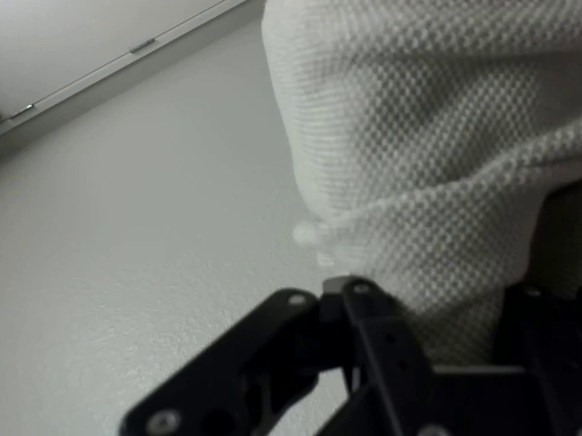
Q: ok so point (176, 89) and point (134, 35), which one is further away from the camera in this shot
A: point (134, 35)
Q: Point (190, 98) or point (7, 274): which one is nearer the camera?
A: point (7, 274)
Q: What distance is point (48, 179) from the camera at?
A: 1.50 meters
Q: What is the direct line distance between point (162, 220) and point (134, 35)?
A: 1.34 meters
